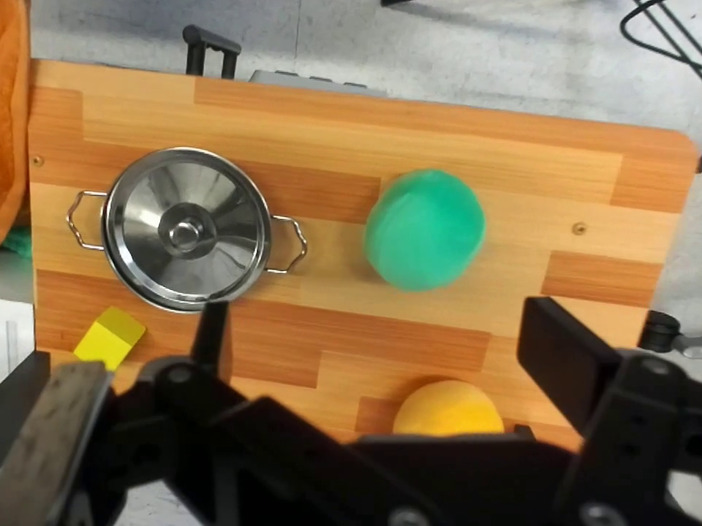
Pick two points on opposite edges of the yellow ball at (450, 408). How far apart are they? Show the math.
Actual size ≈ 6.1 cm
Endpoints: (399, 408), (496, 408)
Size in the image = 496 − 399 = 97 px
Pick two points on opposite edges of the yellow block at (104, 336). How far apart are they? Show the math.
Actual size ≈ 3.0 cm
Endpoints: (90, 326), (127, 354)
Size in the image = √((127 − 90)² + (354 − 326)²) = 46 px
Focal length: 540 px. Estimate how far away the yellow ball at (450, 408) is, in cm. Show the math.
Distance from the camera = focal length × actual size / size in the image = 540 × 6.1 / 97 = 34.0 cm
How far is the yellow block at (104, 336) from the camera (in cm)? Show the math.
Distance from the camera = focal length × actual size / size in the image = 540 × 3.0 / 46 = 35.2 cm
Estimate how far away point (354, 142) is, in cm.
32.3
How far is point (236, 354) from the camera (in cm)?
36.5
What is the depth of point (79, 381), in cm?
10.7
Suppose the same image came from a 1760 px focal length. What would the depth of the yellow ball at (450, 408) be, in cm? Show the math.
Distance from the camera = focal length × actual size / size in the image = 1760 × 6.1 / 97 = 110.7 cm
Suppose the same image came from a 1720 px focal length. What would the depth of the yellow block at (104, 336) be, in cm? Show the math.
Distance from the camera = focal length × actual size / size in the image = 1720 × 3.0 / 46 = 112.2 cm
